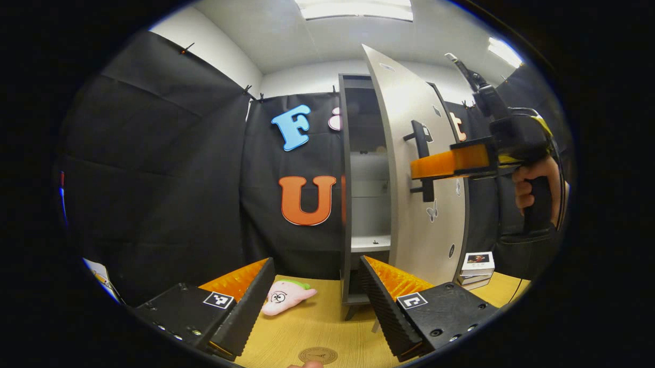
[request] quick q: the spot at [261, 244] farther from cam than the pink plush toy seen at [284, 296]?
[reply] yes
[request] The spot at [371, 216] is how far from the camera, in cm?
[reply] Depth: 68 cm.
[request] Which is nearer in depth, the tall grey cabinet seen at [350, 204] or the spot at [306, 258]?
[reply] Looks like the tall grey cabinet seen at [350, 204].
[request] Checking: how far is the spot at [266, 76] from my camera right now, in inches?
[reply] It's roughly 69 in from the lens.
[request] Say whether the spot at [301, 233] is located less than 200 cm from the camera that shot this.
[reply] yes
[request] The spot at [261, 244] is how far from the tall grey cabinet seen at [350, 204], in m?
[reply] I get 0.74 m.
